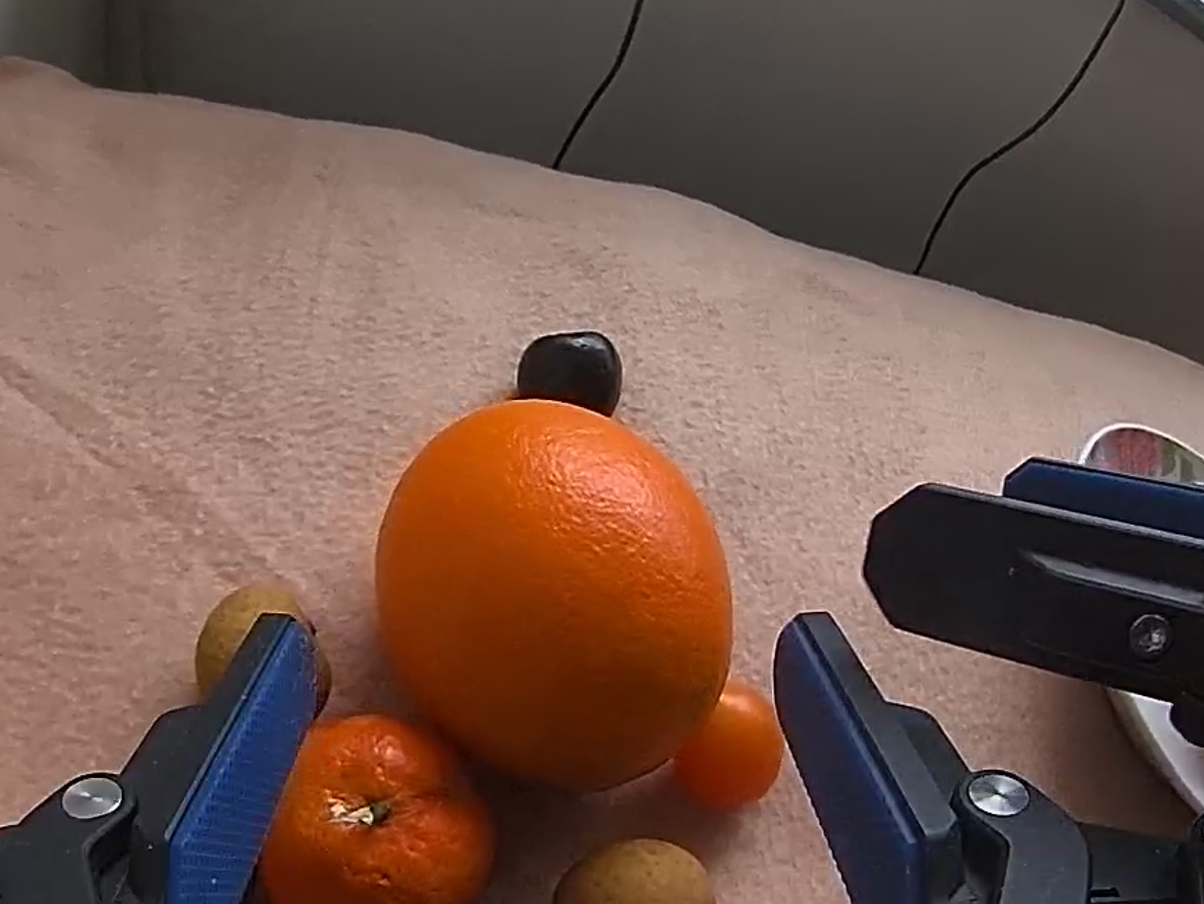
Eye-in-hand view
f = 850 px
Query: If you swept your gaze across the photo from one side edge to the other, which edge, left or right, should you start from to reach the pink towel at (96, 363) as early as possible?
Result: left
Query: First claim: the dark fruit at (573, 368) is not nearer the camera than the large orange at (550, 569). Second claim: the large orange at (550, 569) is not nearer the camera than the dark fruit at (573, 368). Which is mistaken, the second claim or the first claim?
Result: the second claim
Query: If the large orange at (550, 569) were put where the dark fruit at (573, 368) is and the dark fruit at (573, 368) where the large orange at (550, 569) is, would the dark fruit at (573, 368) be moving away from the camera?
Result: no
